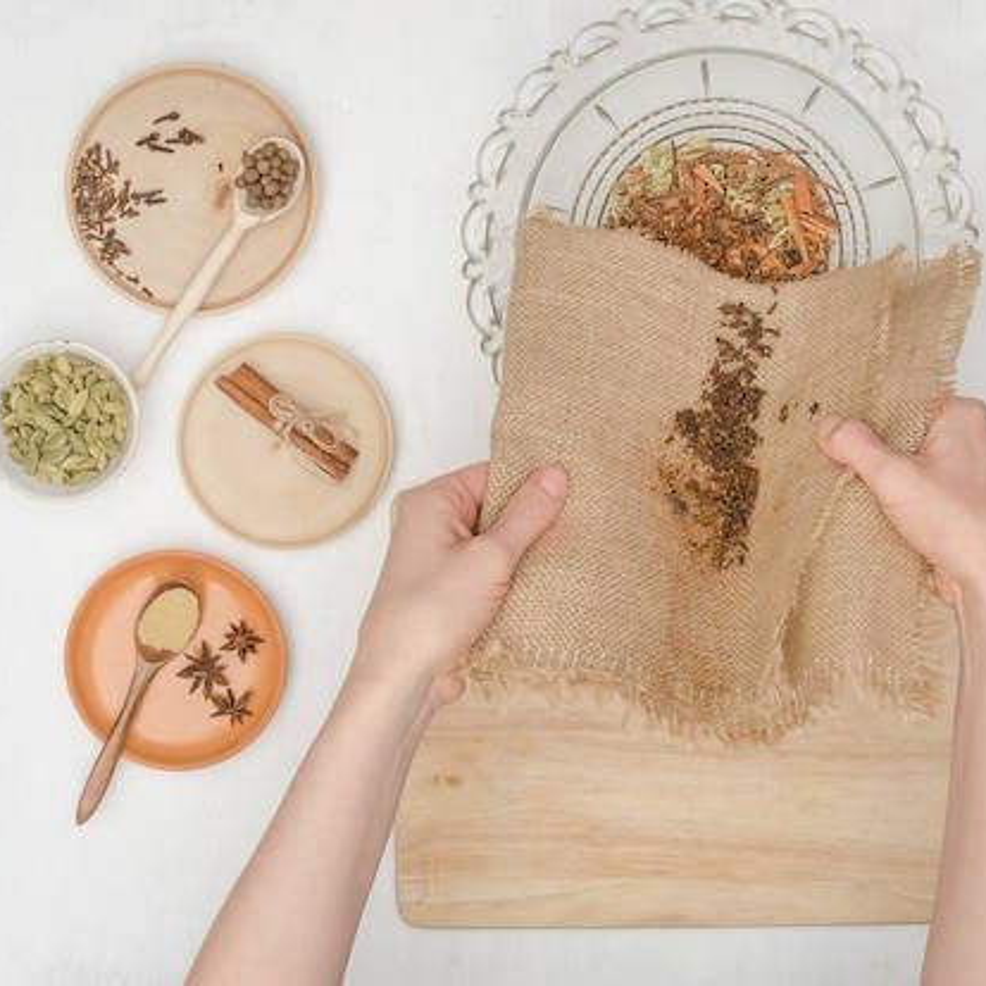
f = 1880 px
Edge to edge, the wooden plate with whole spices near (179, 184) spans 13.3cm.
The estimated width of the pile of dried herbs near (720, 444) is 4.3cm.
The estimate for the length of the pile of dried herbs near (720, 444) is 12.9cm.
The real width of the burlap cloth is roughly 22.6cm.
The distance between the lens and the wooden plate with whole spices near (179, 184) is 100.9cm.
